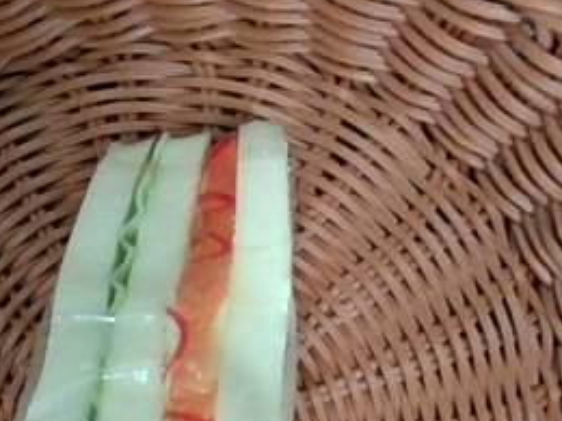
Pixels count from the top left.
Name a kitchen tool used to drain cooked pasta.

A colander.

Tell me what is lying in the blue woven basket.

The woven basket is actually brown, and a wrapped sandwich is lying in it.

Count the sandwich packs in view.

There is one sandwich pack in view.

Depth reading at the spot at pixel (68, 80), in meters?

about 0.221 metres

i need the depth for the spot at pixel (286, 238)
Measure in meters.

about 0.183 metres

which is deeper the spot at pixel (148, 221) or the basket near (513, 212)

the basket near (513, 212)

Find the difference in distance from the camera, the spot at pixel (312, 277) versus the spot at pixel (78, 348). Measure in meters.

about 0.060 metres

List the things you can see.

I can see a sandwich in clear wrapping and a brown woven basket.

